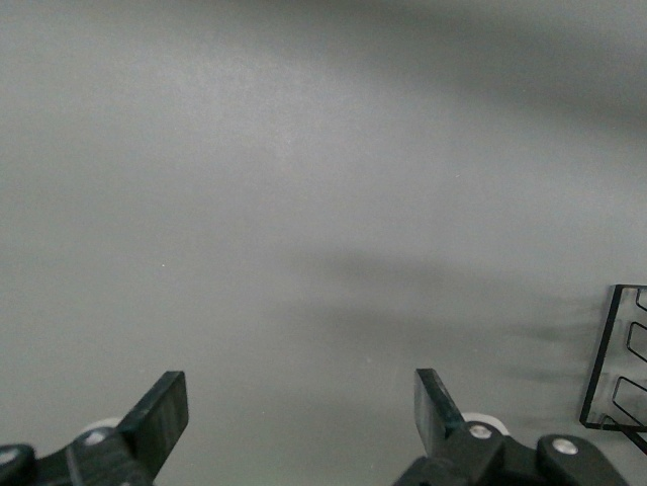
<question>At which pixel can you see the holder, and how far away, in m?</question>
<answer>(612,354), 0.57 m</answer>
